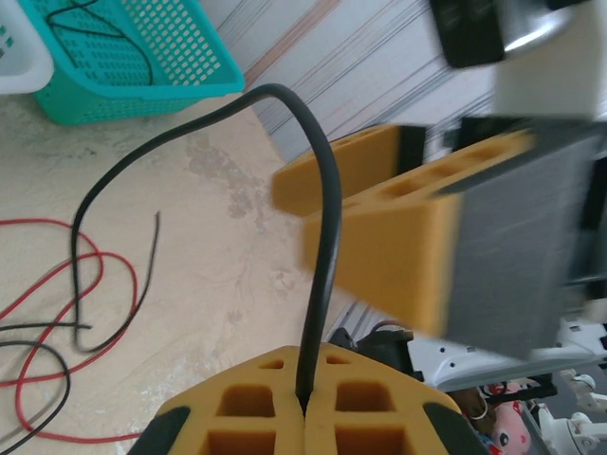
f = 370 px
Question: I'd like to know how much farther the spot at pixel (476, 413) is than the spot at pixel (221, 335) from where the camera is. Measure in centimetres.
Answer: roughly 26.2 centimetres

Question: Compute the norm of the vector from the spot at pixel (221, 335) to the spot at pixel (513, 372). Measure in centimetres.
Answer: roughly 33.1 centimetres

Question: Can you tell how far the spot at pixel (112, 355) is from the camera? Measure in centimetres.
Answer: roughly 33.6 centimetres

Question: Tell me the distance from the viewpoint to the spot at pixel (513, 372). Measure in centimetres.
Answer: roughly 40.2 centimetres

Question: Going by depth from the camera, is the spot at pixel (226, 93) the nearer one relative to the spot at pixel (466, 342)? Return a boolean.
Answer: false

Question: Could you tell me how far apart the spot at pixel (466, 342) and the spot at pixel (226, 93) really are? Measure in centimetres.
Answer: roughly 45.6 centimetres

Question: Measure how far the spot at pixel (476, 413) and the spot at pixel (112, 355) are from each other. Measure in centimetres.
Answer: roughly 67.0 centimetres

